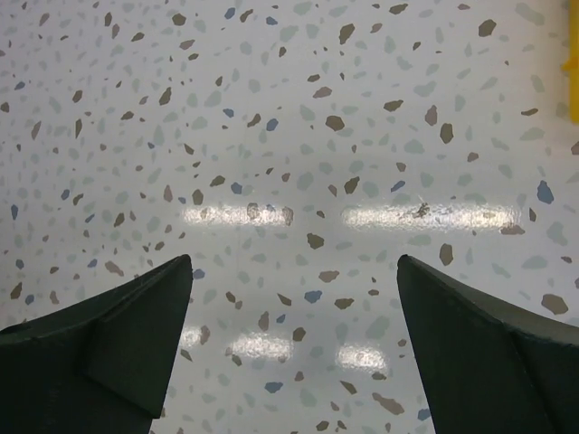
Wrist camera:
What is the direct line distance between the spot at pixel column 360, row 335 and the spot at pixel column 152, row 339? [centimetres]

27.4 cm

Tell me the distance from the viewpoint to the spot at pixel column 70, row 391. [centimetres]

7.0 cm

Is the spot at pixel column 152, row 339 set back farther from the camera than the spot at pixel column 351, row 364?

no

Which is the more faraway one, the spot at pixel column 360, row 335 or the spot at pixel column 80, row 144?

the spot at pixel column 80, row 144

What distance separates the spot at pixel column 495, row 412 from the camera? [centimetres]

7.8 cm

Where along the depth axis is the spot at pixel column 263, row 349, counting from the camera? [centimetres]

37.3 cm

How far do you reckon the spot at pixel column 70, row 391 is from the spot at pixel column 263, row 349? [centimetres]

31.9 cm

